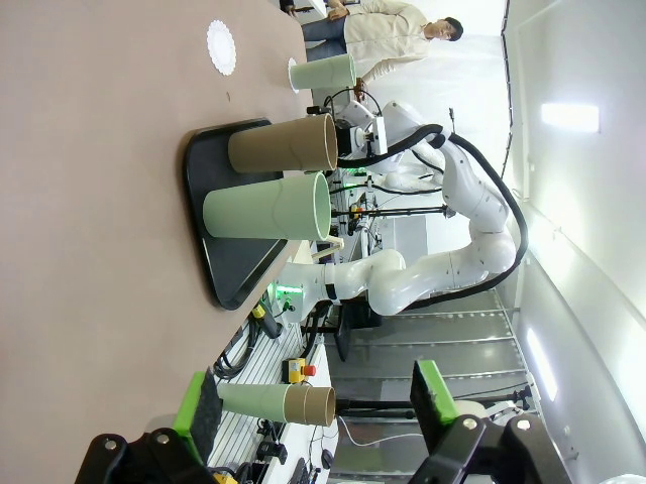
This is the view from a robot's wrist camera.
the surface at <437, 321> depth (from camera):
4.30m
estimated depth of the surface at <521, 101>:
3.10m
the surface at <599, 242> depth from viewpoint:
2.05m
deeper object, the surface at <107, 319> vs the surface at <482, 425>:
the surface at <107, 319>
